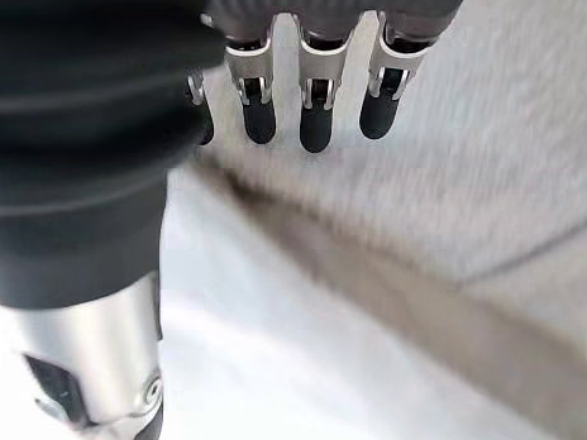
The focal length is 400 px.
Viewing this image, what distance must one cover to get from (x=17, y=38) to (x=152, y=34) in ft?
0.048

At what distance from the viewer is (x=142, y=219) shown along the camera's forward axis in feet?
0.202

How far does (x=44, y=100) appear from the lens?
44mm

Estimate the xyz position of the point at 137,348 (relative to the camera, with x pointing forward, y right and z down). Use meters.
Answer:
(0.071, -0.029, 0.024)

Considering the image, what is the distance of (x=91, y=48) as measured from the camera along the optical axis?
4.4 centimetres

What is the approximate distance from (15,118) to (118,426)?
60 millimetres

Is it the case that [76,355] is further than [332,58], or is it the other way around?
[332,58]

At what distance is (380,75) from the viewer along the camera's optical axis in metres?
0.143

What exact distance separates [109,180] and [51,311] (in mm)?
25

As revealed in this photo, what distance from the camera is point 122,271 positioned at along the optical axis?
2.48 inches

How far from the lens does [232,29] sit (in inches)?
4.76

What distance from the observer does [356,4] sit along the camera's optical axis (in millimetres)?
75

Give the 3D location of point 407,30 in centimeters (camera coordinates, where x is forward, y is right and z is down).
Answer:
(11.6, 3.1, -5.2)

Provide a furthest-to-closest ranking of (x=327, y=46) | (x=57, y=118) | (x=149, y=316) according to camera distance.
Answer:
(x=327, y=46)
(x=149, y=316)
(x=57, y=118)

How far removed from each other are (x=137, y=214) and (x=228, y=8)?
4.0 centimetres

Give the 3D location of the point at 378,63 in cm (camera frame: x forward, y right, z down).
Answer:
(13.9, 2.8, -5.1)

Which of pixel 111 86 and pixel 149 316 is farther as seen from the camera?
pixel 149 316

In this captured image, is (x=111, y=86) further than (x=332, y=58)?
No

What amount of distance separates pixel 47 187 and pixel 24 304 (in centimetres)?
2.2

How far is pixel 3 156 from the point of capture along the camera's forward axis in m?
0.046

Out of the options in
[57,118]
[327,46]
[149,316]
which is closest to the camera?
[57,118]

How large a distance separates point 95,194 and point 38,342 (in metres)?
0.030

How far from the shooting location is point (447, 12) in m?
0.083
